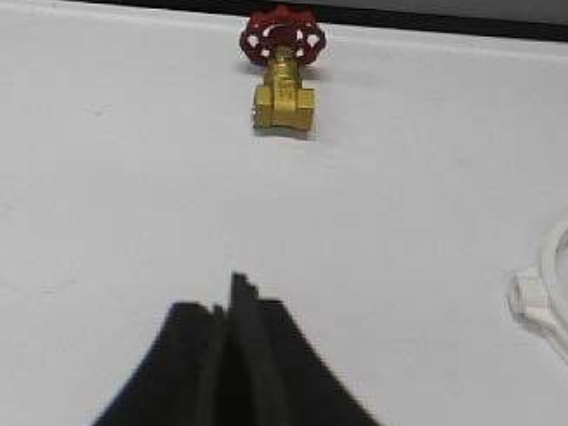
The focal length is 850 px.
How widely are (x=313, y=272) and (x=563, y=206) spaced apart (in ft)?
0.507

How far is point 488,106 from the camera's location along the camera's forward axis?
0.537 m

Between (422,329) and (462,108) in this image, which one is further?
(462,108)

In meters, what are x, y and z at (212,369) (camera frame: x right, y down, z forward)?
(-0.009, 0.019, 0.103)

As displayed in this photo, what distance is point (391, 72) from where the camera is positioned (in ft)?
1.805

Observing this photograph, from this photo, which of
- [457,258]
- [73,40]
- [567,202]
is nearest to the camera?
[457,258]

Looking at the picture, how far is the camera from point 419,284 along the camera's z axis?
0.428m

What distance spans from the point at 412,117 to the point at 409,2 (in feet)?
0.339

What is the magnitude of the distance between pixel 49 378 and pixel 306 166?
0.188 m

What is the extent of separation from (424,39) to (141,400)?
51.9 centimetres

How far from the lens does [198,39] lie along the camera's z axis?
21.62 inches

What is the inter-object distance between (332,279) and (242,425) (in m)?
0.319

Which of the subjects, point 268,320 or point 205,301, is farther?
point 205,301

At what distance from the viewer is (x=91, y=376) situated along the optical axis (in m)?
0.365

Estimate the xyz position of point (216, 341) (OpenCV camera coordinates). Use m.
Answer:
(-0.009, 0.017, 0.111)

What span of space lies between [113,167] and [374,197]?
14.2 cm

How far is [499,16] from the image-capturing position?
590 millimetres

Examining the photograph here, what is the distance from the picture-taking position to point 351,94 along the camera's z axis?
52.7 cm

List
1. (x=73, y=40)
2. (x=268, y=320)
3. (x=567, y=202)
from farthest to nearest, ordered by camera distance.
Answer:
(x=73, y=40)
(x=567, y=202)
(x=268, y=320)

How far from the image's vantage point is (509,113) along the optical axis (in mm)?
534

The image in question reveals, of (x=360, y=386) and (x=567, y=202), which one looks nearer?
(x=360, y=386)

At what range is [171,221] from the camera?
0.434m

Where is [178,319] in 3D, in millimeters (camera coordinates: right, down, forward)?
(-15, 15, 118)
